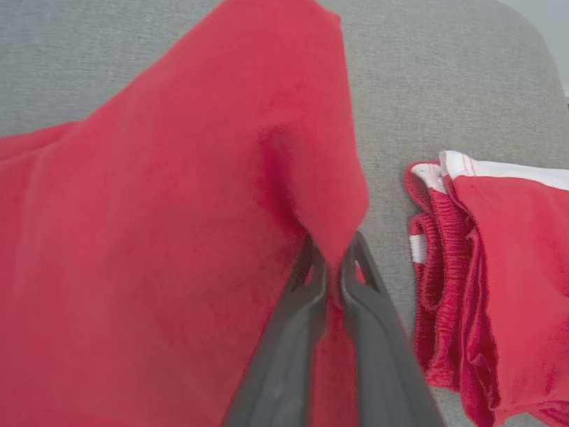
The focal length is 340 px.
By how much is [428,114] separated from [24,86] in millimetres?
253

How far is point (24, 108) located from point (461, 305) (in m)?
0.27

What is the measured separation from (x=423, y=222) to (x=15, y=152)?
22.8 cm

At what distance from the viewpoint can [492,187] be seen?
0.18 m

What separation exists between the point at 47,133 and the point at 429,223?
0.22 metres

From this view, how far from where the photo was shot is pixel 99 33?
24.0 cm

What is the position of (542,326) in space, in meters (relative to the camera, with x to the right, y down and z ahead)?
(0.136, 0.060, 0.156)

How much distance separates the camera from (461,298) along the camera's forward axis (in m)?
0.17

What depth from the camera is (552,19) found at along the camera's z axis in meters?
0.41

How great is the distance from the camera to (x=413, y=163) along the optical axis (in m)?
0.22

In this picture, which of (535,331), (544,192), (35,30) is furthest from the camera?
(35,30)

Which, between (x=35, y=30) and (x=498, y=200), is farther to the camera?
(x=35, y=30)

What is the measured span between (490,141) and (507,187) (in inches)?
2.67

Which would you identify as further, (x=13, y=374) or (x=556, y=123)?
(x=556, y=123)

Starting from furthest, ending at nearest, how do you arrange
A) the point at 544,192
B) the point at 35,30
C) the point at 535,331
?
the point at 35,30, the point at 544,192, the point at 535,331

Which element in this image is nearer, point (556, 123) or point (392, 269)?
point (392, 269)

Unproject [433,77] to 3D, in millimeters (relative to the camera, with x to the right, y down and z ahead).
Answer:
(111, -103, 245)

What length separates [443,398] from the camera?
182mm

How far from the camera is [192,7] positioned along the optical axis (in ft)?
0.83

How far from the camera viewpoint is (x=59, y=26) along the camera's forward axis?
24.1 centimetres

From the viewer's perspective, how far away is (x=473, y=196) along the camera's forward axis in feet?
0.58

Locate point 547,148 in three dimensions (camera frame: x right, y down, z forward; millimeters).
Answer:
(208, -54, 240)
